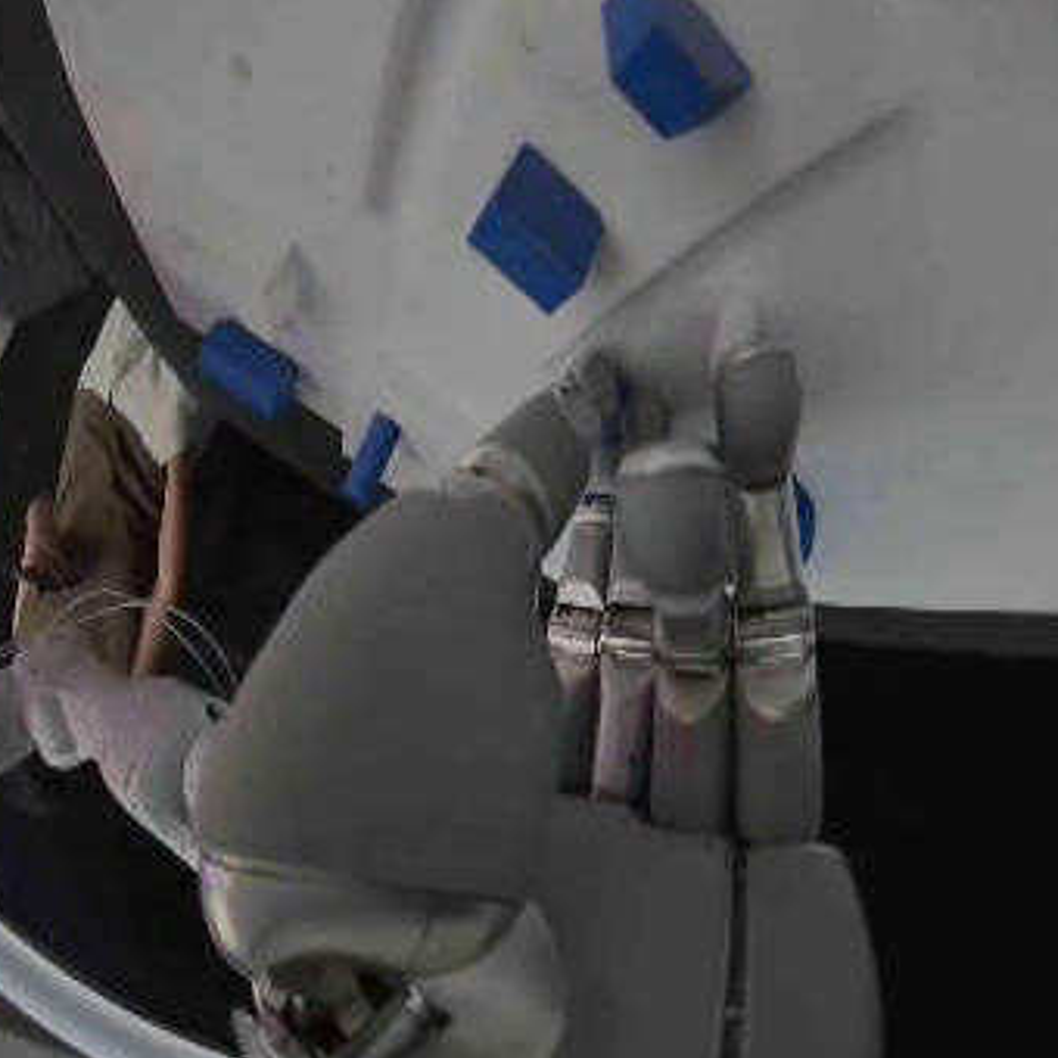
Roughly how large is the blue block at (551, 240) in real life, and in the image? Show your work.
Actual span ~ 2.0 cm
Edge pixels: (495, 189), (587, 273)
Span in the image = sqrt((587 - 495)**2 + (273 - 189)**2) = 125 px
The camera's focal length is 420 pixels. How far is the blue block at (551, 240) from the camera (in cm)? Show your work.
Depth = focal length * actual span / span in the image = 420 * 2.0 / 125 = 6.7 cm
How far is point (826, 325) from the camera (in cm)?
7.0
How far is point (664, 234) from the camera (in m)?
0.068
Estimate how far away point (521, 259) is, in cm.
6.8
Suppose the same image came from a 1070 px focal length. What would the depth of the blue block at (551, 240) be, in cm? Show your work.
Depth = focal length * actual span / span in the image = 1070 * 2.0 / 125 = 17.1 cm
